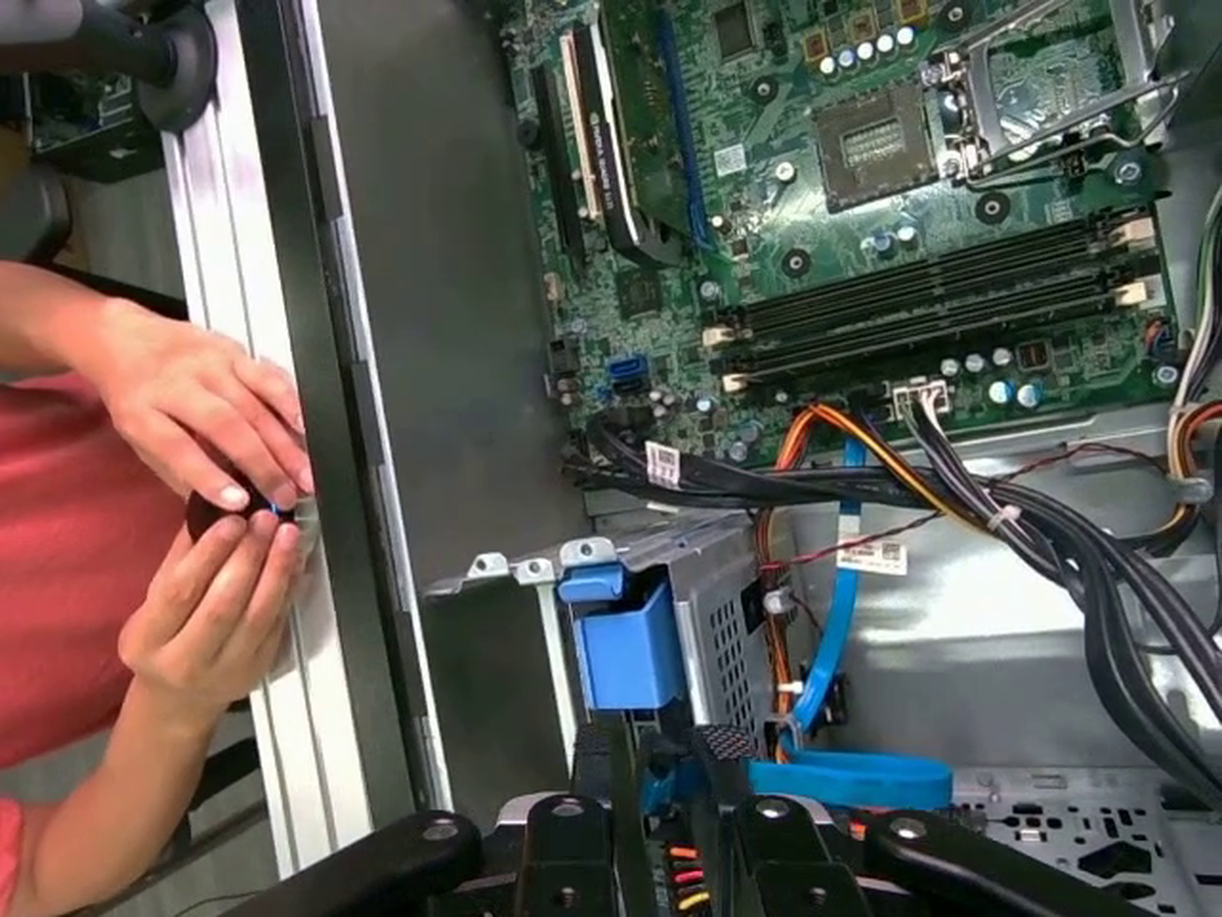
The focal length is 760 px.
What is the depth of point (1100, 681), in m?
0.196
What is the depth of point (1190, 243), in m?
0.264
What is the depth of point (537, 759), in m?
0.302
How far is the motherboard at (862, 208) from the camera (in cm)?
30.7
